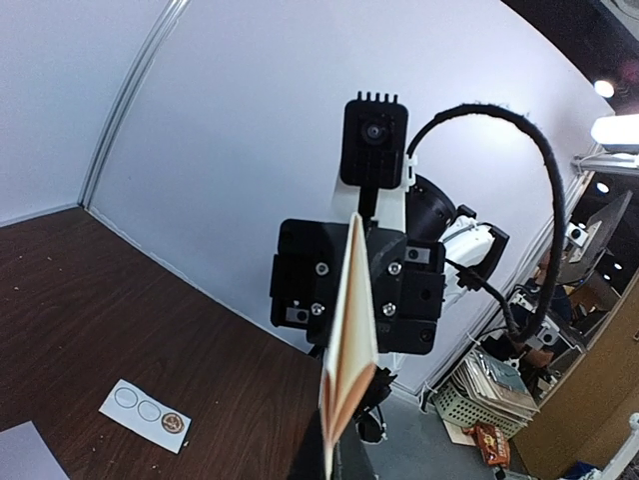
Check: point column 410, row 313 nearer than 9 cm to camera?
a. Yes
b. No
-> b
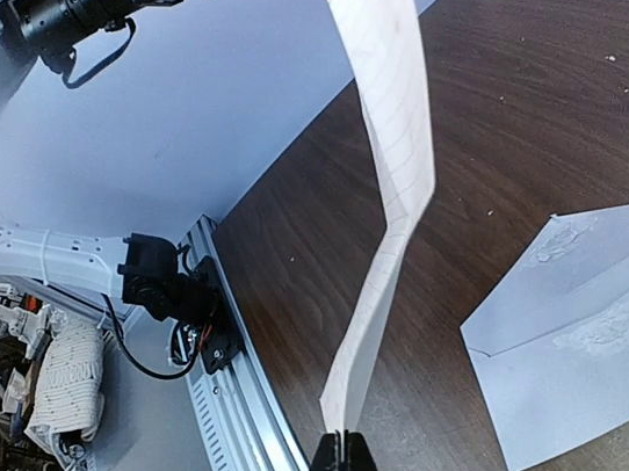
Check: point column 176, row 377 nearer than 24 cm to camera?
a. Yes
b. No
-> b
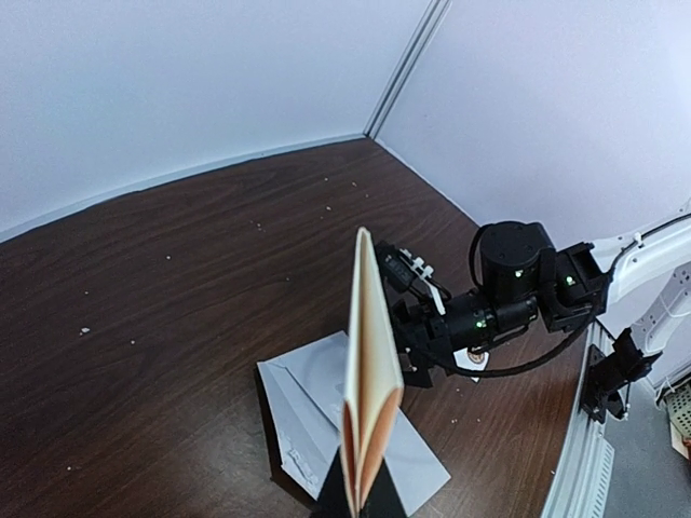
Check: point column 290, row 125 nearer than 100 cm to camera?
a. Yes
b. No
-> a
